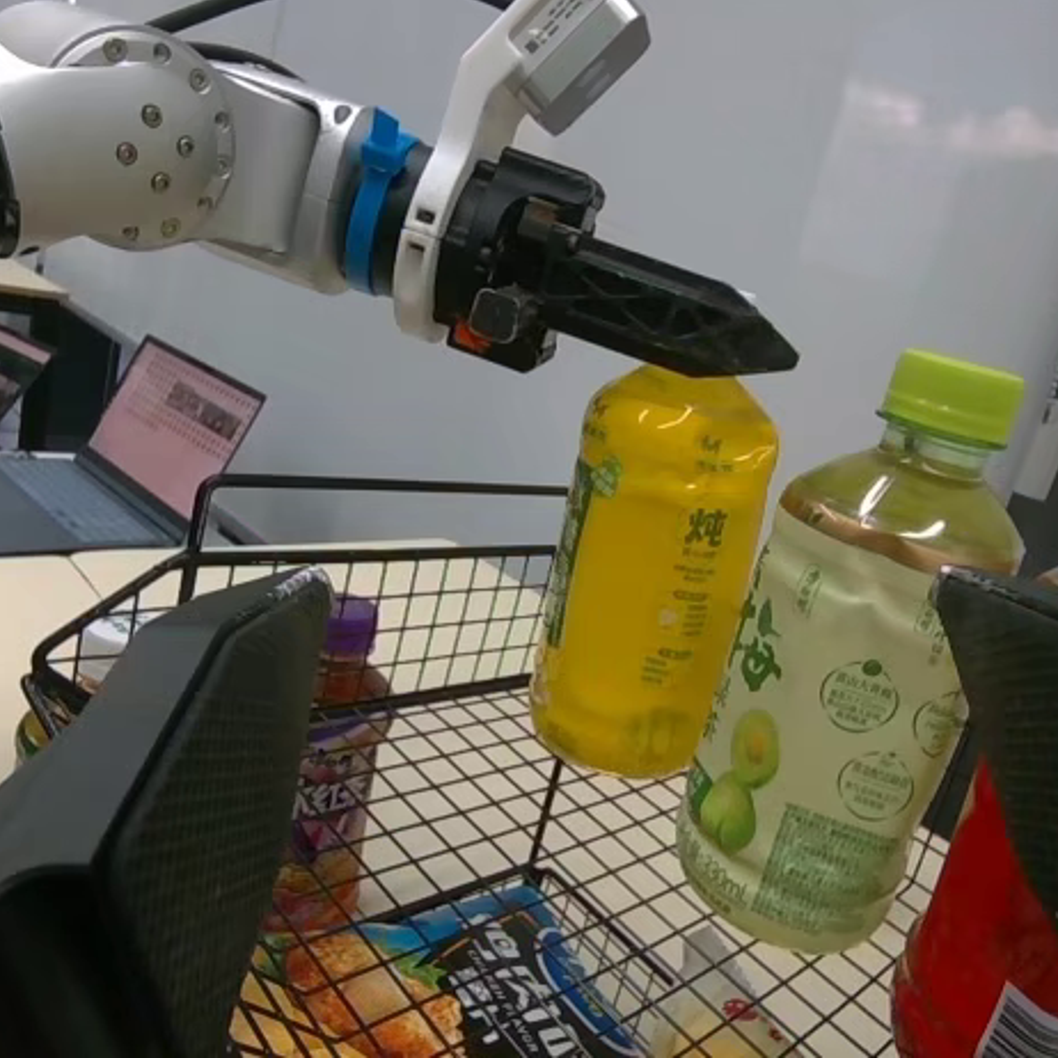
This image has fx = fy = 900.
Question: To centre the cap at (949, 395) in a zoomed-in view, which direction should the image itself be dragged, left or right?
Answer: left

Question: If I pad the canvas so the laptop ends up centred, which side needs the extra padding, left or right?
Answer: left

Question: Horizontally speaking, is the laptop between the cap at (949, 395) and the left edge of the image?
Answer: yes

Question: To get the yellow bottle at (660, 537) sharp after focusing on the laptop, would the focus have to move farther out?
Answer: no

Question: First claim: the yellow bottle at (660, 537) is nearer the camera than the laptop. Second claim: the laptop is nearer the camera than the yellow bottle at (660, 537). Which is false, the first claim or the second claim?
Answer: the second claim

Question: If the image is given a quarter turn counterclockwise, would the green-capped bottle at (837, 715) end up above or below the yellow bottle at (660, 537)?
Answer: above

